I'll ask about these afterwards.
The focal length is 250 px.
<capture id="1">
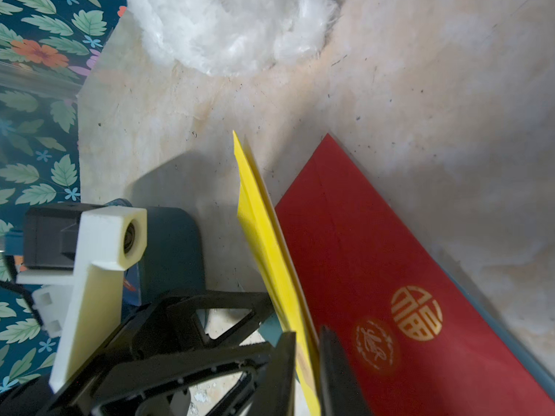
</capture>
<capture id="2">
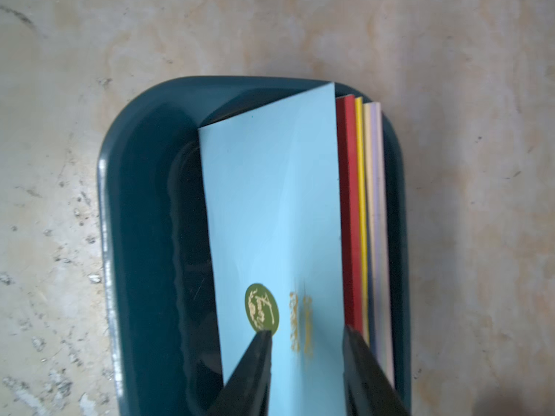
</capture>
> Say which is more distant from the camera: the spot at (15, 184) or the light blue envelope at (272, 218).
the spot at (15, 184)
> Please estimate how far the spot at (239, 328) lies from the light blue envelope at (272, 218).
approximately 7 cm
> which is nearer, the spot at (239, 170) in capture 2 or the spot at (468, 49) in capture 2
the spot at (239, 170) in capture 2
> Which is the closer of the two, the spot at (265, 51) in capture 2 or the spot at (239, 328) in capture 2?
the spot at (239, 328) in capture 2
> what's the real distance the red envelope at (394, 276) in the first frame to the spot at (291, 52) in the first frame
approximately 15 cm
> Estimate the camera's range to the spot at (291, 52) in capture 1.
approximately 17 cm
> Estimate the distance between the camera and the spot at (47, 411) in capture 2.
approximately 19 cm
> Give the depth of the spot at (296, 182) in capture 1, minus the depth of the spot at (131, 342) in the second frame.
5 cm
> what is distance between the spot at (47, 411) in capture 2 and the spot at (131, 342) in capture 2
approximately 12 cm
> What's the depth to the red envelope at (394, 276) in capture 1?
approximately 13 cm
